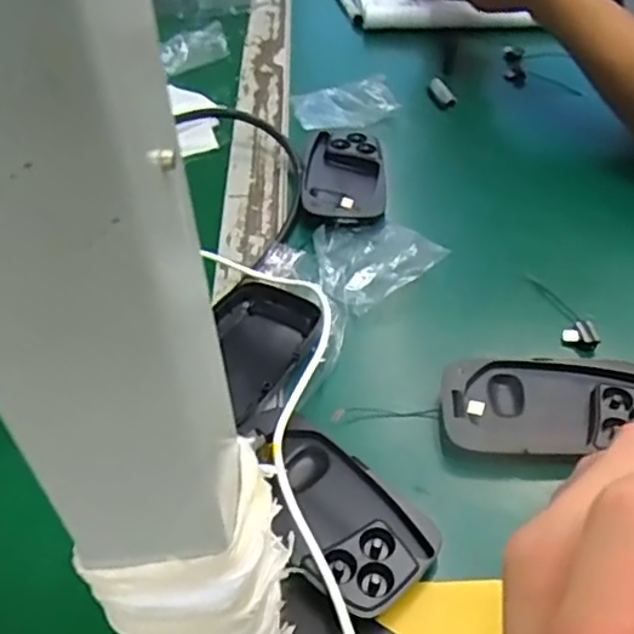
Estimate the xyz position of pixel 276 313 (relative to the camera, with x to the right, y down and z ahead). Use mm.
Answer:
(-22, -2, 390)

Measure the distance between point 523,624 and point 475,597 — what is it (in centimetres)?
13.6

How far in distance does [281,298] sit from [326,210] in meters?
0.083

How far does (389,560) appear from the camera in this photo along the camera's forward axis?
0.275 metres

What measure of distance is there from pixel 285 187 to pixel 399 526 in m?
0.275

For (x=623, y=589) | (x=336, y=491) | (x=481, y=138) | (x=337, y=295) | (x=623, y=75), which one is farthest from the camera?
(x=481, y=138)

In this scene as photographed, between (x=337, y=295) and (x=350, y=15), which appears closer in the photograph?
(x=337, y=295)

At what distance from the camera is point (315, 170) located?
0.495 metres

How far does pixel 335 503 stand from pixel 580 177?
0.362 meters

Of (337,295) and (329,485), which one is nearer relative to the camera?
(329,485)

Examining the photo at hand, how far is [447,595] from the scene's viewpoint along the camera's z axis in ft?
0.896

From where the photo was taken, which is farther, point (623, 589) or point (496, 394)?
point (496, 394)

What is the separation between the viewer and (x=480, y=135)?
56.0cm

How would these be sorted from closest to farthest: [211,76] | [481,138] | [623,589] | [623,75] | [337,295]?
[623,589]
[337,295]
[623,75]
[481,138]
[211,76]

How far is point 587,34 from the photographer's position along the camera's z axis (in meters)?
0.486

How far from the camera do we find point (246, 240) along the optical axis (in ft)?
1.483

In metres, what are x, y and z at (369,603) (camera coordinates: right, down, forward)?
(0.020, 0.110, 0.261)

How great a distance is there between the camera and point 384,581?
0.268 m

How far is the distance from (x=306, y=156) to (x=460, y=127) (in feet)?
0.482

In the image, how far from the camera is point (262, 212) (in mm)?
472

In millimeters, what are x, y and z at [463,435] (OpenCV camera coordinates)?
(68, 55, 319)

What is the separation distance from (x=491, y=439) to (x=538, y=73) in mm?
408

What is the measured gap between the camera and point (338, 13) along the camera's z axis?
2.422ft
